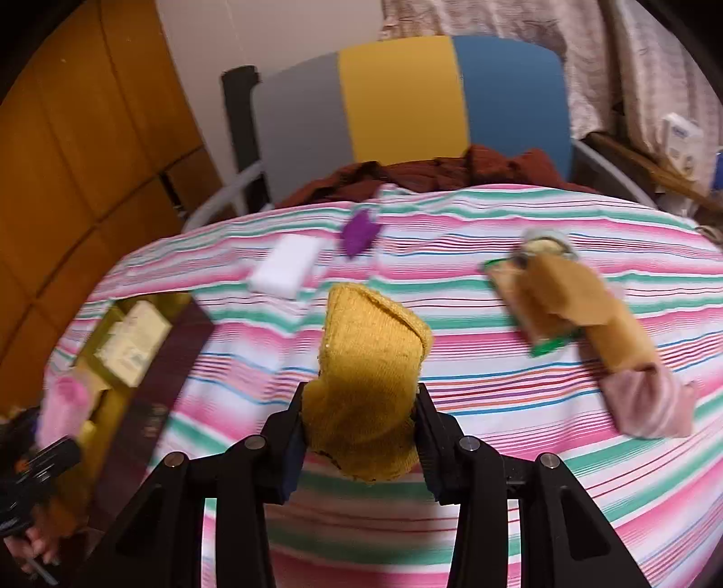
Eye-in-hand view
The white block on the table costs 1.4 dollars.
Operator: I'm trying to figure out if the green-edged packet near (531,320) or the mustard-yellow sock near (368,385) is closer to the camera. Which?
Robot: The mustard-yellow sock
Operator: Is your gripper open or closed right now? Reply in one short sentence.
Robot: My gripper is closed around something it is holding.
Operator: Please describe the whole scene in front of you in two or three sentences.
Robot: I am looking across a table covered with a striped cloth in pink, green and white, with my gripper holding up a mustard-yellow fabric item. Several small things lie on the table, including a white block, a purple object, an open box on the left and a packet with some tan and pink items on the right. Behind the table are a chair with a grey, yellow and blue back, wooden panels and a curtain.
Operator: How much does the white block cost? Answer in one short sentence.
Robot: The white block costs 1.4 dollars.
Operator: dist the mustard-yellow sock near (368,385) to the green-edged packet near (531,320), in millimetres?
Robot: 172 millimetres
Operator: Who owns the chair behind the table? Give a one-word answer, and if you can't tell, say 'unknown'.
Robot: Unknown
